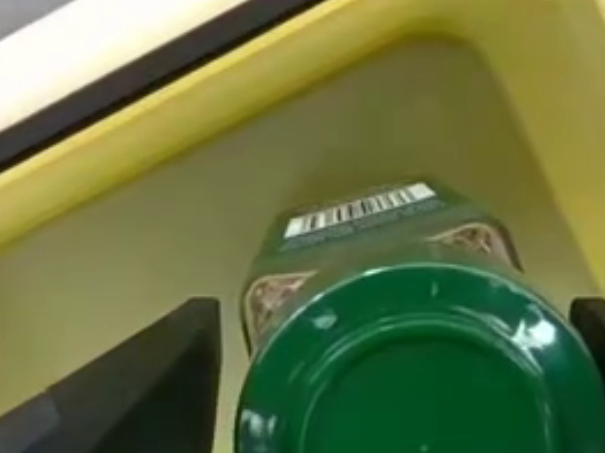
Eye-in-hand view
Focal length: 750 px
Looking at the spot at column 573, row 65 and the spot at column 60, row 251, what sits nearer the lens is the spot at column 573, row 65.
Comparing how far the spot at column 440, row 196 and the spot at column 555, row 392 are from the camera, the farther is the spot at column 440, row 196.
The spot at column 118, row 320 is at a depth of 0.188 m.
Judging by eye, the spot at column 198, row 56 is 0.174 m from the camera.
The spot at column 198, row 56 and the spot at column 54, row 378 sit about 0.088 m from each other.
